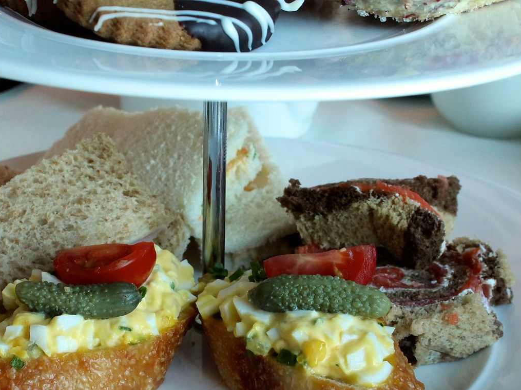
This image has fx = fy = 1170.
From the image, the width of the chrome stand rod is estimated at 0.7 centimeters.
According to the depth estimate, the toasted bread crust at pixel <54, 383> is 32.9 centimeters from the camera.
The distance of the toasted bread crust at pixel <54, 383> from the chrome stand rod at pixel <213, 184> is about 8.3 centimeters.
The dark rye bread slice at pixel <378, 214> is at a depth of 37.3 centimeters.
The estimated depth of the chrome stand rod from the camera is 36.5 centimeters.
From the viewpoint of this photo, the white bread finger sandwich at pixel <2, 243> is 37.2 centimeters away.
